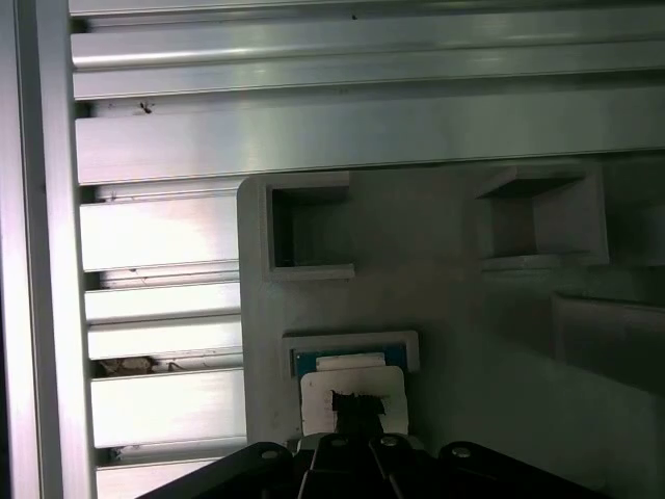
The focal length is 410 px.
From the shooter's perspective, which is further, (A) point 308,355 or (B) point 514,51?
(B) point 514,51

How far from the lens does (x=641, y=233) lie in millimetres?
185

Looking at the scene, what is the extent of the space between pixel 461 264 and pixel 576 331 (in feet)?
0.181

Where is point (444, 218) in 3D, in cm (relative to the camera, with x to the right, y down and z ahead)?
(5.1, -1.7, 18.6)

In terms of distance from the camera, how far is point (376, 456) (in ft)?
0.355

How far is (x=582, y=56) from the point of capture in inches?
7.79

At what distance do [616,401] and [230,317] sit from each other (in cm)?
18.2

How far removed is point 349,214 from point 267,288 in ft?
0.161

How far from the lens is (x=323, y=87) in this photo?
194 millimetres

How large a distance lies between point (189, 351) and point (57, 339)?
6.0 cm

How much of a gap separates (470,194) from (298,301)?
9.1 cm

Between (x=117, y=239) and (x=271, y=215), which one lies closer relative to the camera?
(x=271, y=215)

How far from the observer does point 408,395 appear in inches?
7.23

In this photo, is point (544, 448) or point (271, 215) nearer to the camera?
point (271, 215)

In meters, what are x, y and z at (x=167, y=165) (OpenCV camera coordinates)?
(-0.075, -0.041, 0.189)

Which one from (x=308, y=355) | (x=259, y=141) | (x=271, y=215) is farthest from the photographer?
(x=259, y=141)

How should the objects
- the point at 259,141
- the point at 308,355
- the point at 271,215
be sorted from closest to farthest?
the point at 271,215, the point at 308,355, the point at 259,141

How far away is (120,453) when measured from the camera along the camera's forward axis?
7.36 inches

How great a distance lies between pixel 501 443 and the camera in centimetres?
18.5

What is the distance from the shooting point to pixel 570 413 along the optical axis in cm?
18.7

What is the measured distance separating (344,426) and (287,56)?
16.4 centimetres

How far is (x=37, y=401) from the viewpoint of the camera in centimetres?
18.3

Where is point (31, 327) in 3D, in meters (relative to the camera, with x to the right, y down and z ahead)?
(-0.135, 0.033, 0.184)
